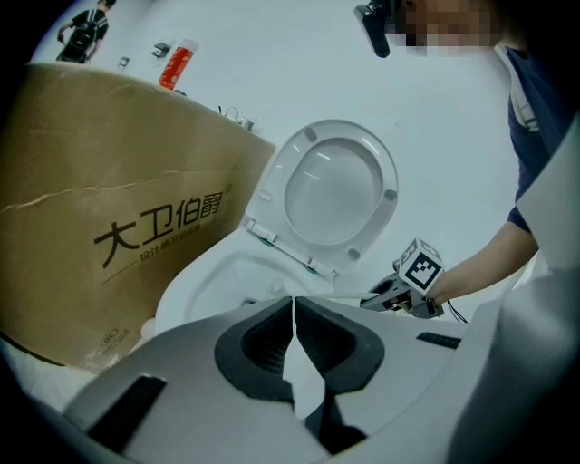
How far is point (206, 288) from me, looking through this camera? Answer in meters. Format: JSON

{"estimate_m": 0.268}

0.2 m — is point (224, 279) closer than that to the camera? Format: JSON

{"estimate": false}

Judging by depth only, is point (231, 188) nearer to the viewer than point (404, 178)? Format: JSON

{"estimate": true}

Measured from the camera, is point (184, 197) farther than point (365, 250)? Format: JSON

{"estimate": false}

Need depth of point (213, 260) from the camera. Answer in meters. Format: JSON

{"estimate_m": 0.264}

